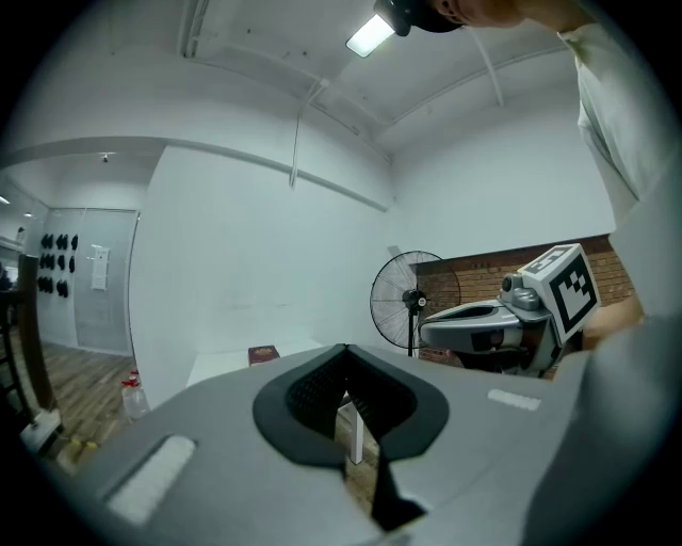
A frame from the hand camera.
Tell me the distance from the viewpoint to the spot at column 226, row 231. Measure in mm.
=> 855 mm
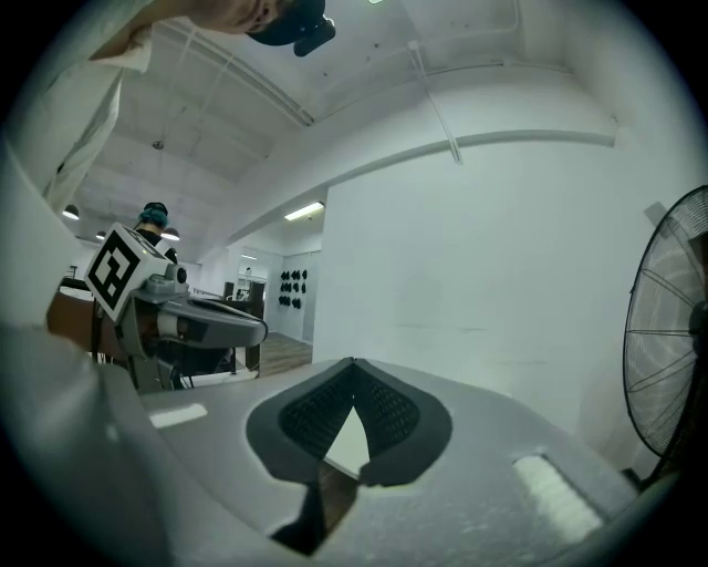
Tell me the distance from the viewpoint to the spot at column 360, row 284. Measure in mm.
=> 994 mm
